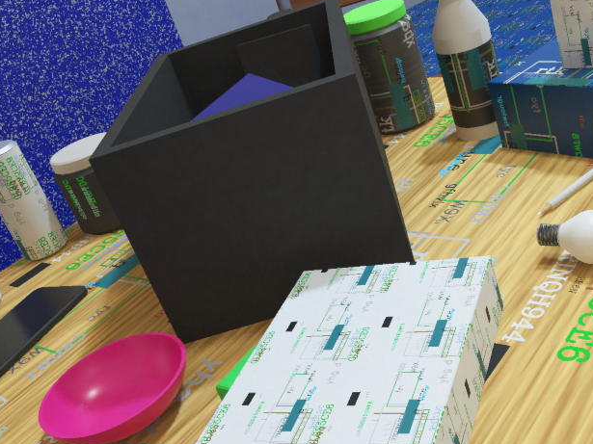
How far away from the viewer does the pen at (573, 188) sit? It's roughly 62.7 cm from the lens.
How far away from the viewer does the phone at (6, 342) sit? It's roughly 72.5 cm from the lens.
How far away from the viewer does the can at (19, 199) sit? It's roughly 86.6 cm from the lens.
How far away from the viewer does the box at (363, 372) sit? It's roughly 44.9 cm from the lens.
